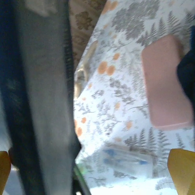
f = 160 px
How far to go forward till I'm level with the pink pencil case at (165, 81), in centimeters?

Still 17.7 cm.

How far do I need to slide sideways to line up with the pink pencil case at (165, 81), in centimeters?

It comes to 12.9 cm right.

